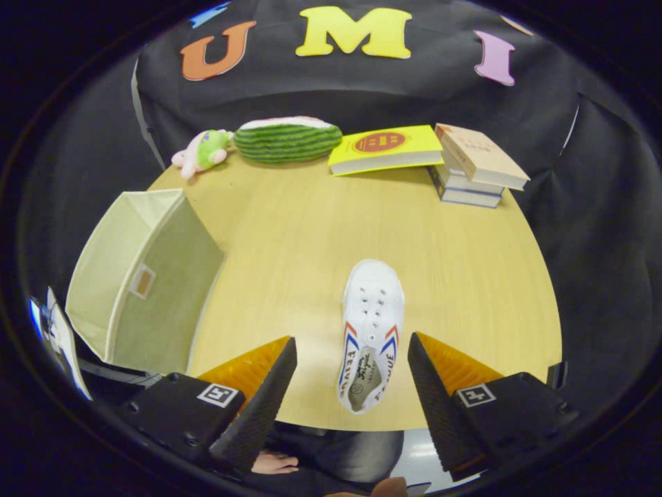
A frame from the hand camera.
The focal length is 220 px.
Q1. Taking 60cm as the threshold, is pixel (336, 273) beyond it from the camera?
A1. no

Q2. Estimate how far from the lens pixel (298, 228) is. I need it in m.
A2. 0.423

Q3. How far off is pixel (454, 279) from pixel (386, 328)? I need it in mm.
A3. 175

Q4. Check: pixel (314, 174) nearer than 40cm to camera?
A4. no

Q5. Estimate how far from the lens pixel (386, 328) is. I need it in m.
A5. 0.248

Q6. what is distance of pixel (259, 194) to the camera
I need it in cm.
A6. 49.6

